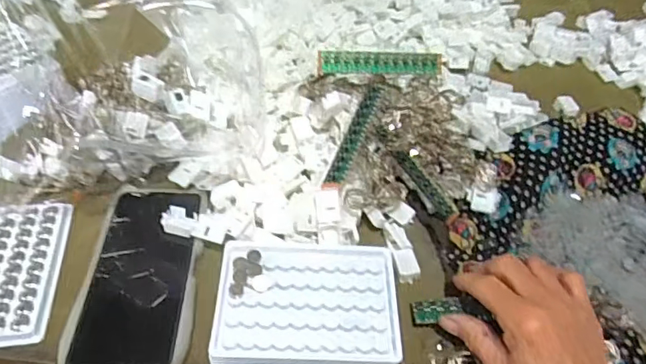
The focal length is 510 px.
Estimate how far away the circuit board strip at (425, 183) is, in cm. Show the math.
Edge pixels: (396, 151), (449, 218)
Actual span ≈ 7.6 cm
Span in the image = √((449 - 396)² + (218 - 151)²) = 85 px
Depth = focal length × actual span / span in the image = 510 × 7.6 / 85 = 45.6 cm
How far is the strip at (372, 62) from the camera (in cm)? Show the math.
Edge pixels: (318, 62), (442, 63)
Actual span ≈ 12.4 cm
Span in the image = √((442 - 318)² + (63 - 62)²) = 124 px
Depth = focal length × actual span / span in the image = 510 × 12.4 / 124 = 51.0 cm
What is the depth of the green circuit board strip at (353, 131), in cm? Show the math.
Edge pixels: (377, 87), (332, 183)
Actual span ≈ 9.3 cm
Span in the image = √((377 - 332)² + (183 - 87)²) = 106 px
Depth = focal length × actual span / span in the image = 510 × 9.3 / 106 = 44.7 cm
